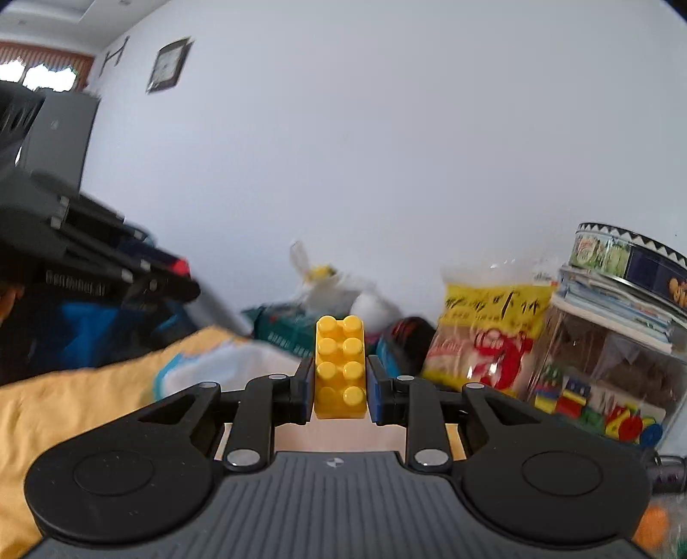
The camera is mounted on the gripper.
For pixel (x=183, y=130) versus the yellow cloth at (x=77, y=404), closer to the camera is the yellow cloth at (x=77, y=404).
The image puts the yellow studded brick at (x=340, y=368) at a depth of 5 inches.
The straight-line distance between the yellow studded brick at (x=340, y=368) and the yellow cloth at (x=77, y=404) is 18 inches.
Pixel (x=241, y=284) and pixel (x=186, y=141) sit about 25 inches from each other.
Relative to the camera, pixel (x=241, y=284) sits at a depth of 39 inches.
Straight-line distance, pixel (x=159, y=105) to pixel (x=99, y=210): 58 inches.
